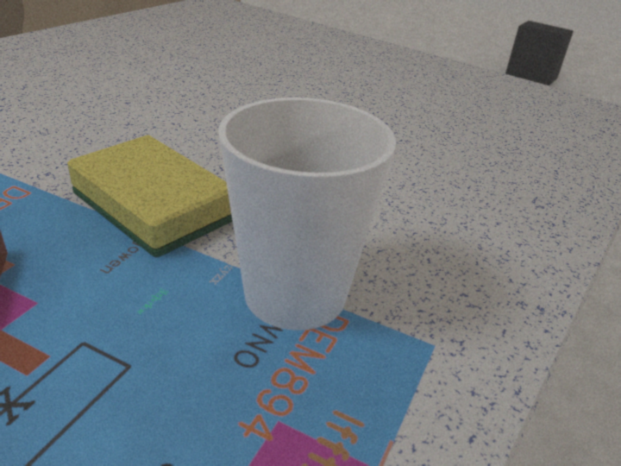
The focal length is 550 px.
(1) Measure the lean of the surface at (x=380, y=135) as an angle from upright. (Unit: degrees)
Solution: 8
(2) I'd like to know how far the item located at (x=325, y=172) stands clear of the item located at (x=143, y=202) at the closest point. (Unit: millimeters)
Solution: 45
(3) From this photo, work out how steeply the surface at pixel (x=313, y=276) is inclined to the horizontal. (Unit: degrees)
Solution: 83
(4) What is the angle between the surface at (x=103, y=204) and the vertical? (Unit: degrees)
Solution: 2
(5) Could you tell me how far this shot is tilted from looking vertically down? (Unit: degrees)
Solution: 54
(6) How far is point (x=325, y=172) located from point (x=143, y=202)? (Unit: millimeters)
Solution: 113
